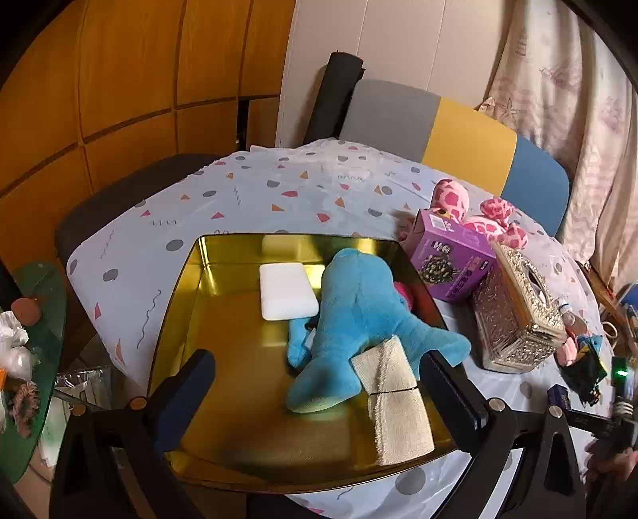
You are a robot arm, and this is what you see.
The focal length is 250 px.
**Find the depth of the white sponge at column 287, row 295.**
25.7 centimetres

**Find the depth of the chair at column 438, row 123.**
75.6 centimetres

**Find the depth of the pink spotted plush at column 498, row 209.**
34.2 centimetres

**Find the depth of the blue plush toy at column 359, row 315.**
21.7 centimetres

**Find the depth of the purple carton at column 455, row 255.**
27.7 centimetres

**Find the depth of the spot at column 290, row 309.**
25.0 centimetres

